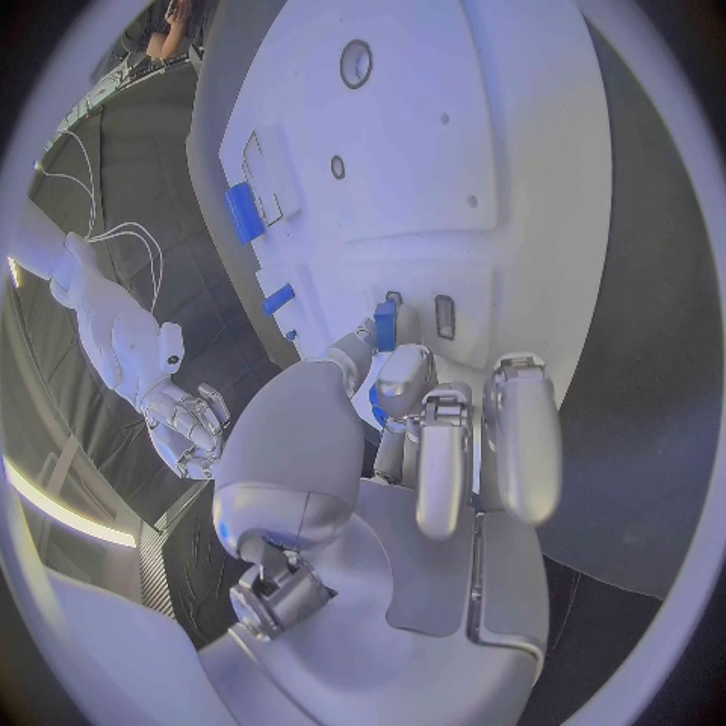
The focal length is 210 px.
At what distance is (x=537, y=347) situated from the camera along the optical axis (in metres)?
0.087

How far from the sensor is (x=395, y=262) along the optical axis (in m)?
0.121

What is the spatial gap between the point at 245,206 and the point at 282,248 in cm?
6.5

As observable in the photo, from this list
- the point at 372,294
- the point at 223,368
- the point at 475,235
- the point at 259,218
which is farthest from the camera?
the point at 223,368

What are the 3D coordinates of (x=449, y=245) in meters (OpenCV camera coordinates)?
(0.044, -0.051, 0.095)

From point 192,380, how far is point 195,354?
0.117 m

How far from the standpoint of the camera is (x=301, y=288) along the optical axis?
20.9 cm

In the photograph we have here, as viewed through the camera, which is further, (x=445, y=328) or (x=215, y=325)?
(x=215, y=325)

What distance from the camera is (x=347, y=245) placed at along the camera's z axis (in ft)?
0.475

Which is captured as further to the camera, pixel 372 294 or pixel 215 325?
pixel 215 325

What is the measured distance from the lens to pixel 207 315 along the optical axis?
86.6 cm

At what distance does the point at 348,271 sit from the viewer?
158 millimetres

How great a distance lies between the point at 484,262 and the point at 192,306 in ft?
3.831

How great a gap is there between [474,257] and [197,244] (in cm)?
114.6

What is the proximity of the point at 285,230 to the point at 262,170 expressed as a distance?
62 millimetres

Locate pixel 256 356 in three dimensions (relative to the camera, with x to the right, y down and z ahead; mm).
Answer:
(-699, -59, 1200)

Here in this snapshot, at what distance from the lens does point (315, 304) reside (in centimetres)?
22.3

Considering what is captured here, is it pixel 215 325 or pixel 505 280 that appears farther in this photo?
pixel 215 325

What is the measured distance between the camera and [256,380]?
1.241 metres

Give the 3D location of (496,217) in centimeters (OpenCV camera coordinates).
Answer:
(5.6, -5.1, 6.7)

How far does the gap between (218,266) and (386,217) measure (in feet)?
3.660

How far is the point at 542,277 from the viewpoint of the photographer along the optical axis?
69 mm

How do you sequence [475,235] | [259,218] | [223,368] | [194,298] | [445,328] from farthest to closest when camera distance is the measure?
[223,368], [194,298], [259,218], [445,328], [475,235]
